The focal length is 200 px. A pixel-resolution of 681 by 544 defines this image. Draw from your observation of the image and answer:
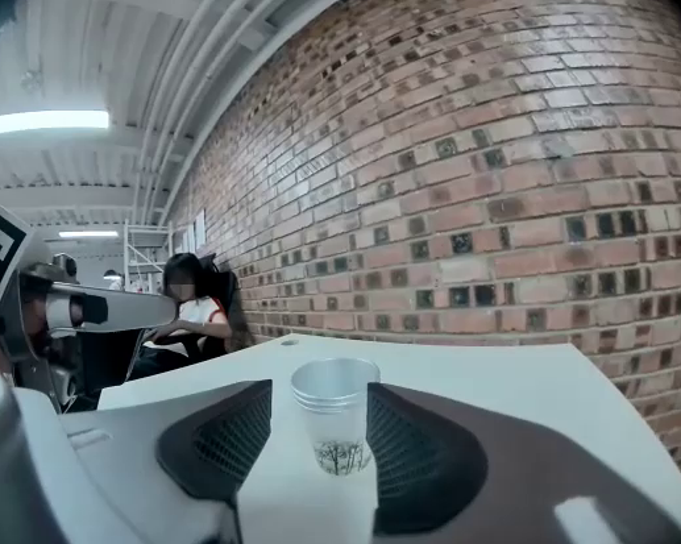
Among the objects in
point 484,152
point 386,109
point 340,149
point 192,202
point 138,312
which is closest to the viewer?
point 138,312

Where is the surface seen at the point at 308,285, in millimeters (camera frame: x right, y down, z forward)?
(-108, 44, 671)

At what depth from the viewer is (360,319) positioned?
557mm

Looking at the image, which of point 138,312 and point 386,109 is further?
point 386,109

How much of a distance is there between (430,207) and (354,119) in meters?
0.370

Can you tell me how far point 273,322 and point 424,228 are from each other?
67.3 centimetres

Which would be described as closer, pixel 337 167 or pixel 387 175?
pixel 387 175

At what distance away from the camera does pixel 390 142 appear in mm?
486

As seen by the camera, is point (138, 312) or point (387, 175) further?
point (387, 175)

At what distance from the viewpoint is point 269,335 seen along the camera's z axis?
2.691 ft

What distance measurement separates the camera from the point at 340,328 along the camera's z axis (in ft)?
1.960

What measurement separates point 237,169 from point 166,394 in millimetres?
1097

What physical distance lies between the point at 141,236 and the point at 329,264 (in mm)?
2684

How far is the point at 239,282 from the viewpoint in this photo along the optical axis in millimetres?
962

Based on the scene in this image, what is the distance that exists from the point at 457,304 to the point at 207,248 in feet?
4.837

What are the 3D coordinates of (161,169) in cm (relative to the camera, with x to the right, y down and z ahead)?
(-198.6, -122.3, 163.7)

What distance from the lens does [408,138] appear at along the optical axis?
45.6cm

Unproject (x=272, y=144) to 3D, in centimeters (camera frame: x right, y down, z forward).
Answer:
(-29.0, -57.1, 77.8)

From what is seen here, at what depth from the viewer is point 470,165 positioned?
38.2 centimetres

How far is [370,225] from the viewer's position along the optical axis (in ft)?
1.751

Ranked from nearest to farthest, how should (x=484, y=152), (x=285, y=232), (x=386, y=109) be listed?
(x=484, y=152), (x=386, y=109), (x=285, y=232)

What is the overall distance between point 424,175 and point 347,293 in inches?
14.62

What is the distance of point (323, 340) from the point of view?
0.564m
